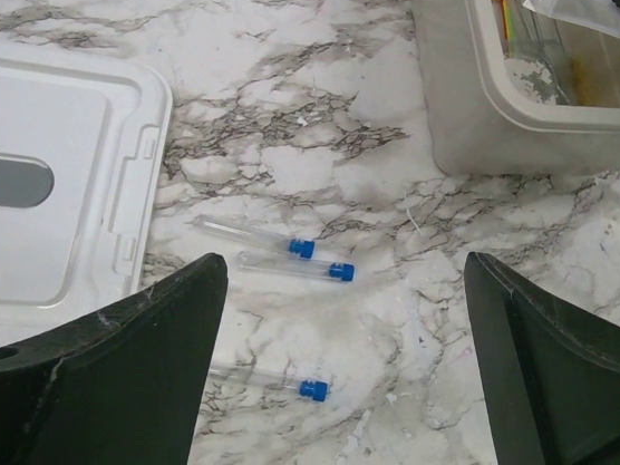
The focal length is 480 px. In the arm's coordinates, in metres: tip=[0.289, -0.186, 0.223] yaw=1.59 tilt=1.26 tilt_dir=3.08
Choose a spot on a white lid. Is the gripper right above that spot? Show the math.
White lid: at (20, 116)
Where the gripper would land: (283, 338)
Error right in the picture ≈ -0.188 m
Error up in the picture ≈ 0.140 m
Picture right, in the arm's axes = (cos(yaw), sin(yaw)) = (cos(1.59), sin(1.59)) = (-0.019, 1.000)
Picture up, in the arm's axes = (-sin(yaw), cos(yaw)) = (-1.000, -0.019)
Move = error right · picture right + error up · picture up = -0.188 · (-0.019, 1.000) + 0.140 · (-1.000, -0.019) = (-0.136, -0.191) m
Target = tip + move = (0.289, -0.186) + (-0.136, -0.191) = (0.153, -0.377) m
Length of the move = √((-0.136)² + (-0.191)²) = 0.234 m
Lined up (within 0.02 m)? 0.234 ≥ 0.02, so no
